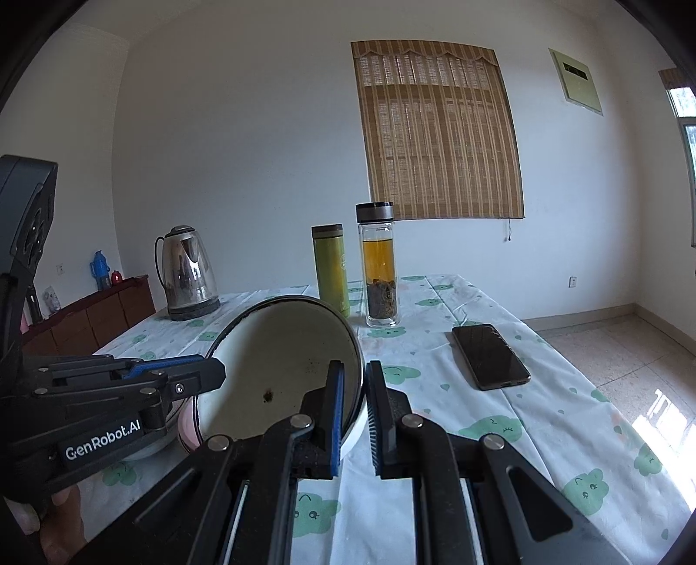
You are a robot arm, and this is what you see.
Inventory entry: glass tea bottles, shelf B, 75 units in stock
Input: Say whether the bowl seen at 278,347 sits closer to the lens than the dark phone seen at 490,356 does. True or false?
Output: True.
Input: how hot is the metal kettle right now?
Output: Can't tell from a photo.
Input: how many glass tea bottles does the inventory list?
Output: 75 units
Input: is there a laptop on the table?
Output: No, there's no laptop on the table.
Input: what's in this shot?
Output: A black gripper at a dark-rimmed white container on a table with a patterned cloth, with a kettle, two bottles and a phone nearby.
